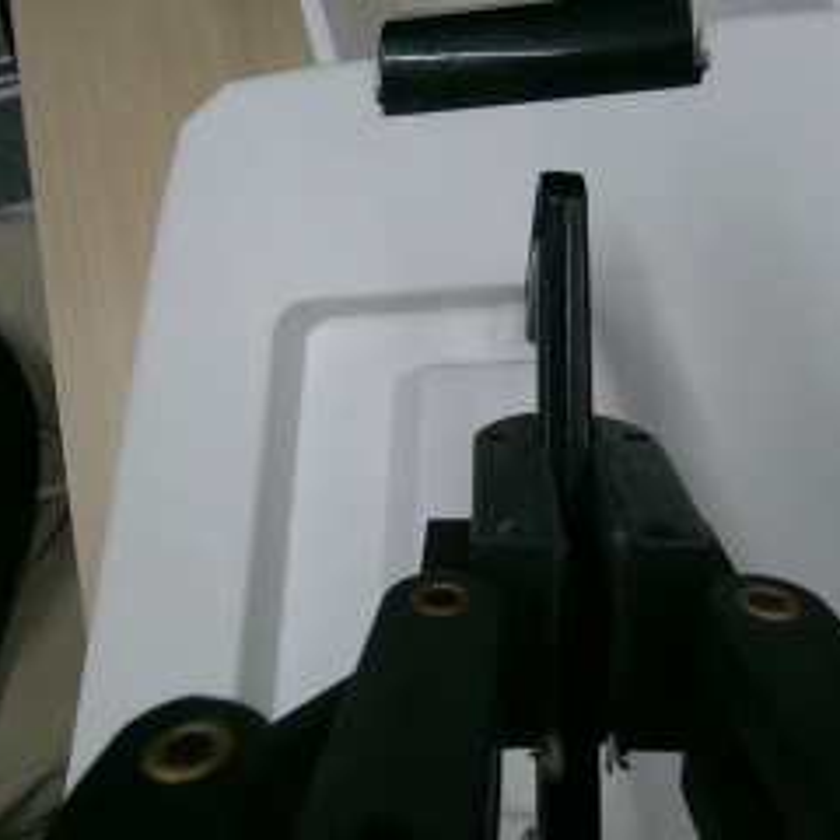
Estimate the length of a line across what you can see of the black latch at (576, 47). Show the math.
Physical size ≈ 6.4 cm
Edges: (380, 68), (693, 36)
Size in pixels = √((693 − 380)² + (68 − 36)²) = 315 px
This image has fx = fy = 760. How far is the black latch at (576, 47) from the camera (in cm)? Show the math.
Distance = focal length × physical size / size in pixels = 760 × 6.4 / 315 = 15.4 cm
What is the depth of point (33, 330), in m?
0.47
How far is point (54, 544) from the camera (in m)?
0.43
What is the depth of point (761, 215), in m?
0.13
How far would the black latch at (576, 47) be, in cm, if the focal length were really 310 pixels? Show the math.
Distance = focal length × physical size / size in pixels = 310 × 6.4 / 315 = 6.3 cm
